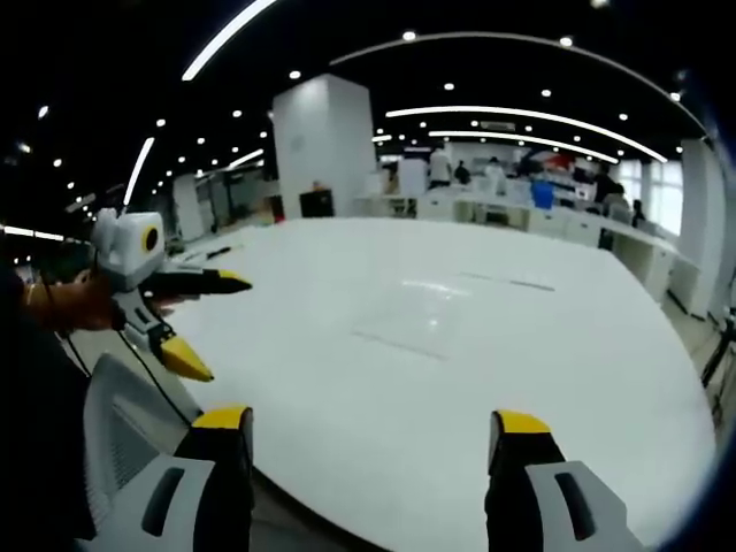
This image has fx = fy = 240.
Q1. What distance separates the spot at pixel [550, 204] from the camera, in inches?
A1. 69.9 in

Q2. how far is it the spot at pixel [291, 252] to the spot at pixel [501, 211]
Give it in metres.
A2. 4.199 m

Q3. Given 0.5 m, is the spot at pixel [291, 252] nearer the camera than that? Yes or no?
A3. no

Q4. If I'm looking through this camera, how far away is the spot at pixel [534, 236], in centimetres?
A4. 90.1 cm

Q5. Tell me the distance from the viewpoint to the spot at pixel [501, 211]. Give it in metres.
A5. 3.776 m

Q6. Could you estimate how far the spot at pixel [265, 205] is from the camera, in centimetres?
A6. 476.7 cm

